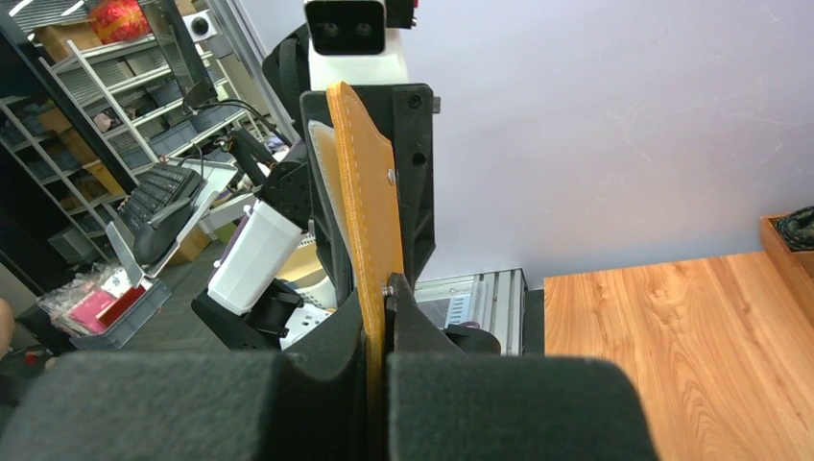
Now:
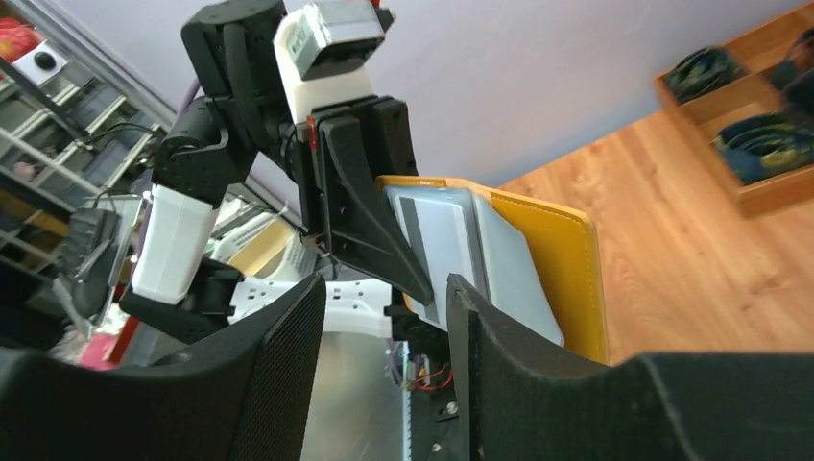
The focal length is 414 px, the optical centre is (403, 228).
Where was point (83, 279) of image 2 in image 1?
[154, 227]
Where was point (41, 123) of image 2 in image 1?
[134, 87]
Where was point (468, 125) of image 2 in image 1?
[557, 205]
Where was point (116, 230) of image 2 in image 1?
[197, 191]
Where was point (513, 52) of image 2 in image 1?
[627, 149]
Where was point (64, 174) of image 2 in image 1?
[135, 135]
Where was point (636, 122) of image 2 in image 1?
[733, 255]
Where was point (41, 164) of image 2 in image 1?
[119, 121]
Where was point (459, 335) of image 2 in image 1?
on the gripper
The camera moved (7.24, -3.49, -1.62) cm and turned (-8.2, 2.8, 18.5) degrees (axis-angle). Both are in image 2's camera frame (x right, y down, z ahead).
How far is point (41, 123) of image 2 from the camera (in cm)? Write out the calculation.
In image 1: (134, 87)
Lens distortion: small
Corrected for the turn = (134, 87) rotated by (8.2, -2.8, -18.5) degrees = (47, 118)
Parallax in x = 47 - 41 = 6 px, too small to triangulate
Depth: about 348.6 cm
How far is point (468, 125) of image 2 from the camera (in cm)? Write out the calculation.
In image 1: (557, 205)
Lens distortion: small
Corrected for the turn = (557, 205) rotated by (8.2, -2.8, -18.5) degrees = (514, 101)
Parallax in x = 514 - 468 = 46 px
Pixels from centre = 514 - 403 = 111 px
Depth = (focal length * move right - pixels from centre * move ahead) / parallax = (414 * 7.24 - 111 * (-1.62)) / 46 = (2997.36 - (-179.82)) / 46 = 3177.18 / 46 = 69.1 cm
